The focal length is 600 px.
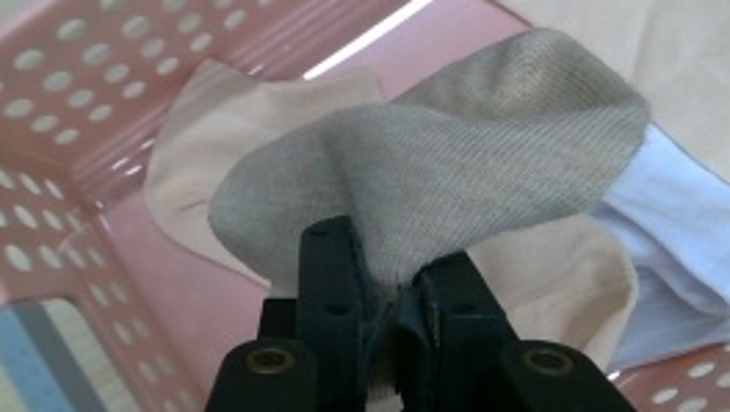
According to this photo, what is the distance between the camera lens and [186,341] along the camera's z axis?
0.23 metres

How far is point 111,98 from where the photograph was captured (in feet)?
0.69

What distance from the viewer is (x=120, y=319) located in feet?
0.64

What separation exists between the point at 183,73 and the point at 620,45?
16.7 cm

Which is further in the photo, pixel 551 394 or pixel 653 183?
pixel 653 183

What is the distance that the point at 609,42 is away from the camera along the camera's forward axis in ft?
0.79

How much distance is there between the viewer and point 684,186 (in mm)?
224

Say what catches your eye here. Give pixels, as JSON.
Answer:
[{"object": "sock", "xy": [454, 167]}]

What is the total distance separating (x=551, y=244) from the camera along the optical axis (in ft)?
0.67

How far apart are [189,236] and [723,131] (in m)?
0.20

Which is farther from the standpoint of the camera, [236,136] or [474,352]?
[236,136]

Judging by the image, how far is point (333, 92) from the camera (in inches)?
9.13

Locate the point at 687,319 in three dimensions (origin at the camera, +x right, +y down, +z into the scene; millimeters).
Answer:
(111, 39, 213)

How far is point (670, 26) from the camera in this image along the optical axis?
24.0 centimetres

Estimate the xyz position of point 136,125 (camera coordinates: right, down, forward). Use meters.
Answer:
(-0.090, -0.032, 0.232)

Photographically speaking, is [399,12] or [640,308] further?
[399,12]

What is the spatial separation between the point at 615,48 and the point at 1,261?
0.734 ft

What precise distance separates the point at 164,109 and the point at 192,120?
0.02 meters
